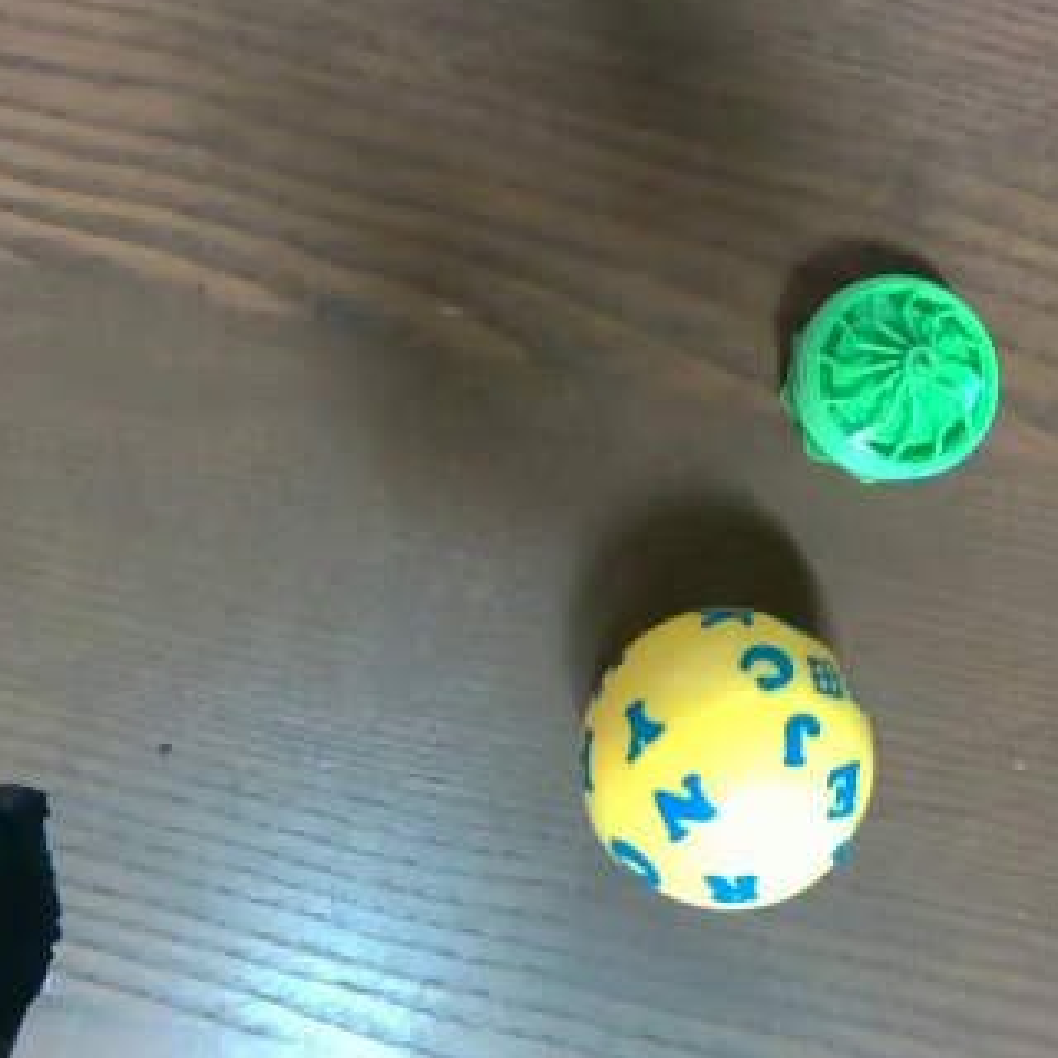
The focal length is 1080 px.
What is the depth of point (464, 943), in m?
0.271
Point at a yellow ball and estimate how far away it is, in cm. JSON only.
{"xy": [729, 732], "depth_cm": 21.9}
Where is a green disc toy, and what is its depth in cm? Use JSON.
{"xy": [891, 385], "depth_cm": 26.4}
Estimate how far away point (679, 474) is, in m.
0.288
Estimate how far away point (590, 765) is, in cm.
23.8
